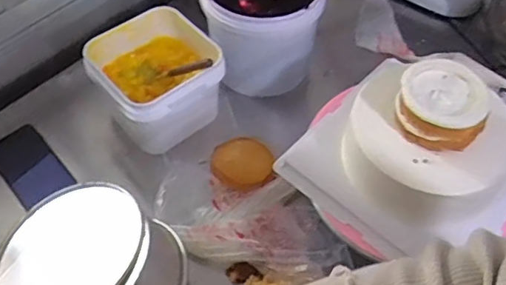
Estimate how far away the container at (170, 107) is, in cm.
86.4
